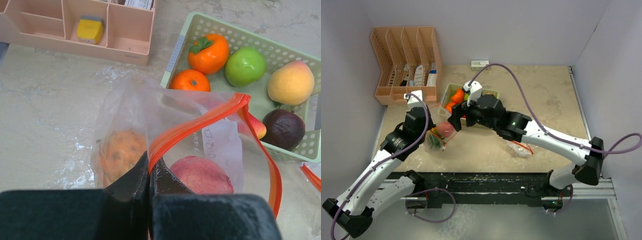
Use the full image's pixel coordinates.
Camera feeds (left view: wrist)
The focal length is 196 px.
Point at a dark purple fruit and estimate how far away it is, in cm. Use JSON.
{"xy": [283, 129], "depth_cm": 34.4}
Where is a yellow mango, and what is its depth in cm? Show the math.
Position in the image: (290, 82)
Edges: (280, 68), (302, 103)
Size in the image = √((302 − 280)² + (103 − 68)²) = 41 px
Actual size ≈ 8.0 cm
Distance = focal length × actual size / size in the image = 196 × 8.0 / 41 = 38.2 cm
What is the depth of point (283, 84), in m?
0.364
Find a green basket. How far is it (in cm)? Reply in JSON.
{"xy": [173, 55], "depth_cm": 33.8}
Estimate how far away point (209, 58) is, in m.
0.364
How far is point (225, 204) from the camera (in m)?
0.032
